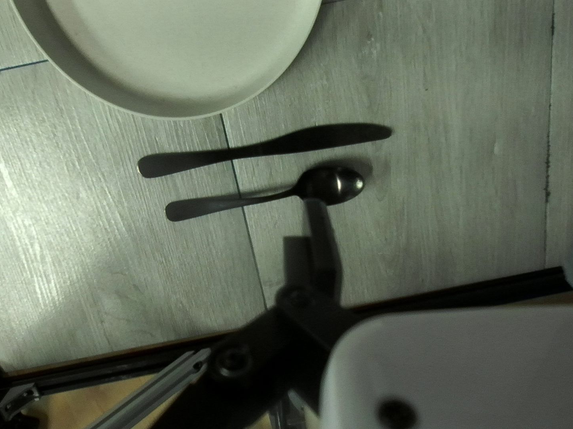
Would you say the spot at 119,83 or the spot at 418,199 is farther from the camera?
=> the spot at 418,199
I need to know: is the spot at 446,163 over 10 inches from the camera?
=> yes
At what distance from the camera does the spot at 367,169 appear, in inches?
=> approx. 16.7 inches
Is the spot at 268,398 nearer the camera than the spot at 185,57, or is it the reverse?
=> the spot at 268,398
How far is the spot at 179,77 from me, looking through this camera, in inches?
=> approx. 14.9 inches
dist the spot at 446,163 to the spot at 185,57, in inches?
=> approx. 10.5 inches
